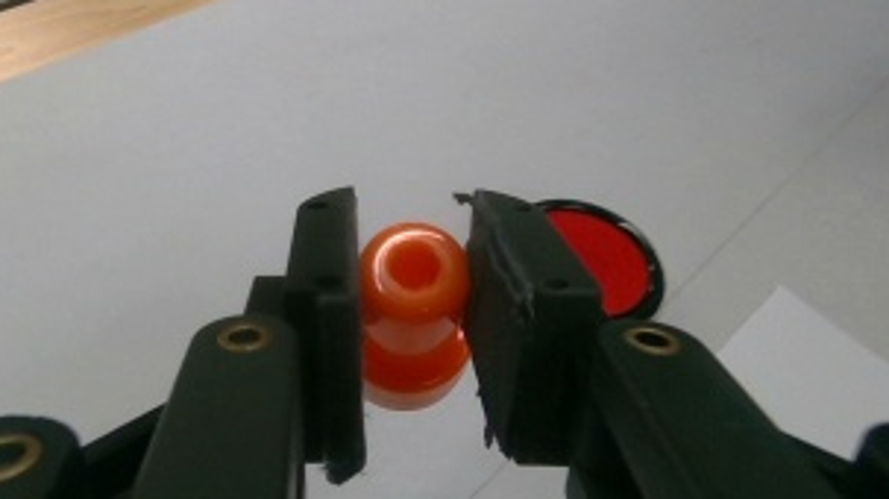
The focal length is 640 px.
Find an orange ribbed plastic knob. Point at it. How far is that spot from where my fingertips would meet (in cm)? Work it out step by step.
Where the fingertips would meet: at (397, 277), depth: about 10.8 cm
Orange ribbed plastic knob: at (415, 268), depth: about 11.0 cm
Forward = object depth - fingertip depth = 11.0 - 10.8 = 0.2 cm
Right of the fingertips: about 0.3 cm
Down from the fingertips: about -0.2 cm
Straight-line distance = sqrt(forward^2 + right^2 + down^2) = sqrt(0.2^2 + 0.3^2 + (-0.2)^2) = 0.4 cm
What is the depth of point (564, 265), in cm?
8.9
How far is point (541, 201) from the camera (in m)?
0.270
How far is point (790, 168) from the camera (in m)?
0.316
